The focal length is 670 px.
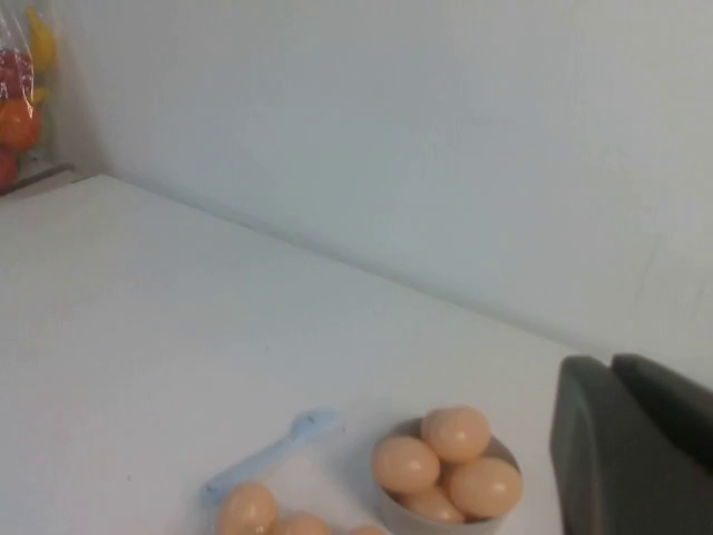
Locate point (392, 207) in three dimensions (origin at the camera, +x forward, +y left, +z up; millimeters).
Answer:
(823, -55, 82)

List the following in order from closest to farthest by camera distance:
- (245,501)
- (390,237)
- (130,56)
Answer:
(245,501) < (390,237) < (130,56)

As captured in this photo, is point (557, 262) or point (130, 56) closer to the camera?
point (557, 262)

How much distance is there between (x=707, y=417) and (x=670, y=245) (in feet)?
2.002

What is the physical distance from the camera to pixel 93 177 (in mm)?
1173

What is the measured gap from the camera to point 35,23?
3.485 feet

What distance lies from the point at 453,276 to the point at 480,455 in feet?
1.093

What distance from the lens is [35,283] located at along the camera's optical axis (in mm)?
856

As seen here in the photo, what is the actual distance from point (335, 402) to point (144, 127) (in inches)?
24.15

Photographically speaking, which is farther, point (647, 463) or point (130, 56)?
point (130, 56)

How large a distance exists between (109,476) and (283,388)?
179 millimetres

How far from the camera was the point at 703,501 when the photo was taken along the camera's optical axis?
69 mm

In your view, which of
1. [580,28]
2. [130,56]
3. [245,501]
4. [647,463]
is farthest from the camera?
[130,56]

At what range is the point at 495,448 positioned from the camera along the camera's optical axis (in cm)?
51.5

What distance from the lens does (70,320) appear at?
78.1cm

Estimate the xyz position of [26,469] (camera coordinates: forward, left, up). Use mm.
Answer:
(577, 273, -166)

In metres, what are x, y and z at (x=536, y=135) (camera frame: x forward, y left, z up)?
(0.668, -0.187, 0.138)

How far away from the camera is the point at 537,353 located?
2.412 ft

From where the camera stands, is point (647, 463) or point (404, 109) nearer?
point (647, 463)

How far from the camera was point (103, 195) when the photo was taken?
1105mm

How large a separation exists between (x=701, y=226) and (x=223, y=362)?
48.0 cm

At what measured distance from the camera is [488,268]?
0.778 meters

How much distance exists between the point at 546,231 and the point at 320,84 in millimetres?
314
